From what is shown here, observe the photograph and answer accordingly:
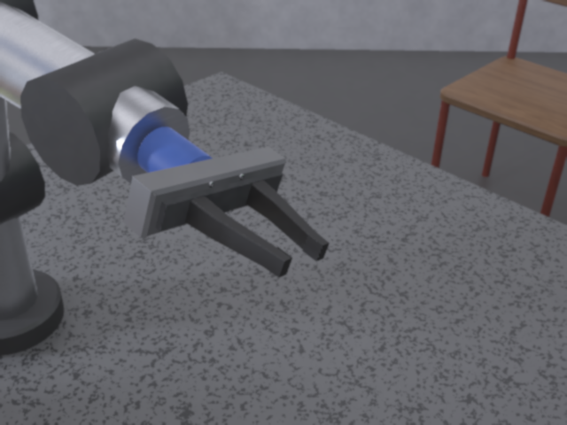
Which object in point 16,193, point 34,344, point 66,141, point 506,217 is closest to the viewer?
point 66,141

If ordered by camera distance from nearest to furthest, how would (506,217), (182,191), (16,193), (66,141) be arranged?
(182,191), (66,141), (16,193), (506,217)

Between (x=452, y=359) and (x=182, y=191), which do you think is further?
(x=452, y=359)

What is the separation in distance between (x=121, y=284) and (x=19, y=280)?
15.7 cm

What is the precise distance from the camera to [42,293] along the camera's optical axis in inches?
35.04

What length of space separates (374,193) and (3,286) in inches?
23.24

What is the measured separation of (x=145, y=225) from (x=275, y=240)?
539 millimetres

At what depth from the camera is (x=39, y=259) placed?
3.280 ft

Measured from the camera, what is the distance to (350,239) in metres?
1.05

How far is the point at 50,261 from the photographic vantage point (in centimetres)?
99.7

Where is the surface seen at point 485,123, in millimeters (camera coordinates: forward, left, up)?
(2965, -841, 371)

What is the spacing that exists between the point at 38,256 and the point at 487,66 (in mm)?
1720

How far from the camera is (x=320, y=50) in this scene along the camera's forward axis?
11.726 feet

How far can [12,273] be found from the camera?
0.82 metres

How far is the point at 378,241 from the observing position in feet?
3.45

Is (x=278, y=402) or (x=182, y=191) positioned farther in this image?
(x=278, y=402)

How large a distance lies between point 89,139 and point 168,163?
2.80 inches

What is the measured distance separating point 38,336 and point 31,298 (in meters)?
0.05

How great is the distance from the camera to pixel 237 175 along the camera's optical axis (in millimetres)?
569

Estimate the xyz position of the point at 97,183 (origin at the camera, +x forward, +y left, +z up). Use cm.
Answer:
(116.5, 30.6, 4.7)

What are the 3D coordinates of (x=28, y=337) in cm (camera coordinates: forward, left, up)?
(84.7, 30.3, -14.9)

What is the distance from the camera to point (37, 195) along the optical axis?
801 mm
